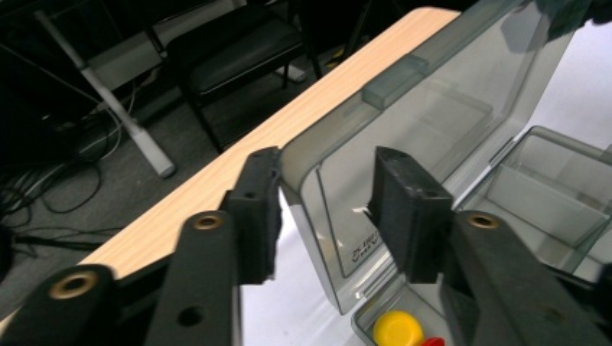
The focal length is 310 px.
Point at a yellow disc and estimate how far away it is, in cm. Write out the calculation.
Pixel: (399, 332)
Opposite edges: (374, 328), (420, 328)
Apparent span = 420 - 374 = 46 px
True span: about 2.7 cm
Distance from the camera = focal length * true span / apparent span = 310 * 2.7 / 46 = 18.2 cm
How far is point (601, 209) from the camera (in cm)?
21.1
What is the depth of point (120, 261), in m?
0.30
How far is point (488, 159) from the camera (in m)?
0.22
